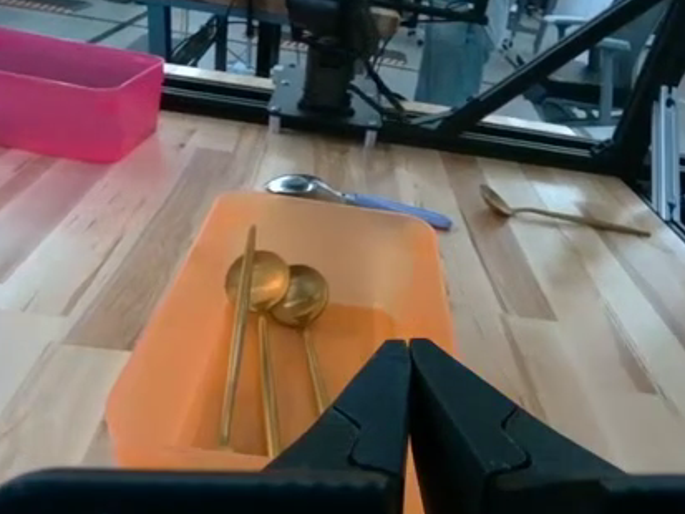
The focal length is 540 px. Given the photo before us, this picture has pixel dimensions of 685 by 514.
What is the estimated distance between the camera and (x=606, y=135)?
65.2 centimetres

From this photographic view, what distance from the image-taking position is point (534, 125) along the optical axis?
0.70m

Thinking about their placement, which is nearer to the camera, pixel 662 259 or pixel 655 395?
pixel 655 395

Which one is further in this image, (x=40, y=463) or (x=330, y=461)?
(x=40, y=463)

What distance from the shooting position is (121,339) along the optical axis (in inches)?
11.74

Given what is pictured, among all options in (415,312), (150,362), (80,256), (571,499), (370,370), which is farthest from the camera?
(80,256)

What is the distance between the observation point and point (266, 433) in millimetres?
254

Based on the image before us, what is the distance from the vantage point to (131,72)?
0.54 metres

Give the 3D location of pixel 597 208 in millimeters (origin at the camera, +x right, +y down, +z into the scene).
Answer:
(266, -51, 549)

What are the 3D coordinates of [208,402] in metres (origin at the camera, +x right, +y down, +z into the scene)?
(-0.066, 0.072, 0.268)

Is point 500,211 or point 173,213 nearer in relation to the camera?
point 173,213

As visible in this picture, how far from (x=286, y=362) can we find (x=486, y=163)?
0.40m

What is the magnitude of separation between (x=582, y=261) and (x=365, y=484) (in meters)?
0.46

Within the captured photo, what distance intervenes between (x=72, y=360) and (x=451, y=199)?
0.36 meters

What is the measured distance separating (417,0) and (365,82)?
1.29 meters

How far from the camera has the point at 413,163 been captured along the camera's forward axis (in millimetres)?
579

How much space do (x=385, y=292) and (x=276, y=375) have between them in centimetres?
9.3

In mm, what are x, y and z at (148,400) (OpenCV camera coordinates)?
(-75, 56, 211)

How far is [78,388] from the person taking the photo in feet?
0.87

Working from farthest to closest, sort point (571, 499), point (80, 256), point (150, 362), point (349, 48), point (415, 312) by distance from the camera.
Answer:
point (349, 48)
point (80, 256)
point (415, 312)
point (150, 362)
point (571, 499)

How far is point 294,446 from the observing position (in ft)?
0.21

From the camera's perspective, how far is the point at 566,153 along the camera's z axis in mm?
627

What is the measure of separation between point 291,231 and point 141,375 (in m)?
0.15
